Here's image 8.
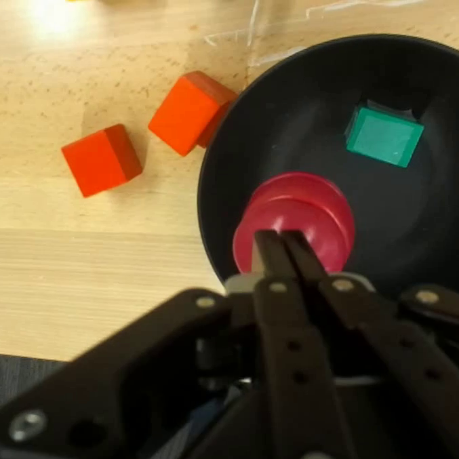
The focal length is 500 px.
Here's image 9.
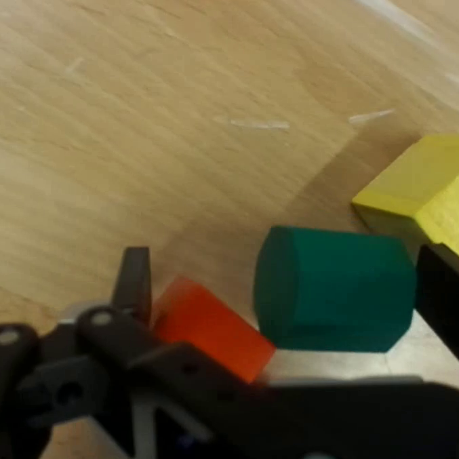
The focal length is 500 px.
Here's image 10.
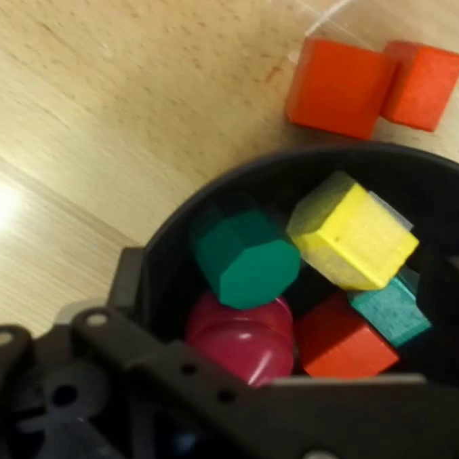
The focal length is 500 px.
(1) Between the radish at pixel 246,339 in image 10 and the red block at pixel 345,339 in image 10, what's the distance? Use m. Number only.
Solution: 0.050
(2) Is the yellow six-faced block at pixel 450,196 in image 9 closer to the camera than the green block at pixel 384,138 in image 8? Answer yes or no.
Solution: Yes
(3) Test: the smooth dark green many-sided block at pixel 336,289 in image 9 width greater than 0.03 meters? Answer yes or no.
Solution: Yes
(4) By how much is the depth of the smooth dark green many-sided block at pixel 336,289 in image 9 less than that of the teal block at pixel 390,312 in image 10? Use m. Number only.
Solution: 0.087
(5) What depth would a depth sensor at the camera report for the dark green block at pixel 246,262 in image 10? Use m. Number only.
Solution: 0.201
